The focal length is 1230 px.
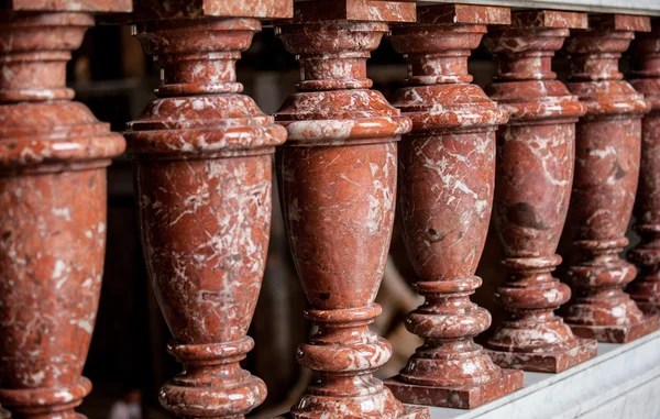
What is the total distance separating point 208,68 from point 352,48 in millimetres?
343

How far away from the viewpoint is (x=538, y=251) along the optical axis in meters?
2.85

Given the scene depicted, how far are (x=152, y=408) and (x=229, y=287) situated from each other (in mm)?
6017

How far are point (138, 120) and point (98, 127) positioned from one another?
0.21 m

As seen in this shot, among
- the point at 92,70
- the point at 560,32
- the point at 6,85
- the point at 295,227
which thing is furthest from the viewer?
the point at 92,70

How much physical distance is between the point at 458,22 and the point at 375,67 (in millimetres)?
3475

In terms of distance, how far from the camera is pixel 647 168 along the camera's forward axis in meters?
3.40

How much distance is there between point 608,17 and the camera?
3029 mm

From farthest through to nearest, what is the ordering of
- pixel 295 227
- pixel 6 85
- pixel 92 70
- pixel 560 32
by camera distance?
1. pixel 92 70
2. pixel 560 32
3. pixel 295 227
4. pixel 6 85

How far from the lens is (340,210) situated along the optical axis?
2156 mm

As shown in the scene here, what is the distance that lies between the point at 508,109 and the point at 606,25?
1.59ft

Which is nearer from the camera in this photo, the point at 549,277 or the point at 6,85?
the point at 6,85

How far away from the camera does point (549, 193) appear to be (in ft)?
9.10

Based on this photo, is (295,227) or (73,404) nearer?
(73,404)

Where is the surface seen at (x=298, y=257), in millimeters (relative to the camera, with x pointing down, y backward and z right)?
(87, -2209, -56)

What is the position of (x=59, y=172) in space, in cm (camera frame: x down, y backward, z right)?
(-5, -172, -38)

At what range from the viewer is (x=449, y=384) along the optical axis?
2553mm

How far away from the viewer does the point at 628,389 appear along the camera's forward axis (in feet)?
10.2

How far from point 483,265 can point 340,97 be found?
2694 millimetres

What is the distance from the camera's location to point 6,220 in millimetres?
1703

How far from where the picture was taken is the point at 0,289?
173cm

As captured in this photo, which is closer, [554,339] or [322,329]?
[322,329]

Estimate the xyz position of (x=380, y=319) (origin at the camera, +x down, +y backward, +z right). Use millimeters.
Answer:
(485, -5422, 221)
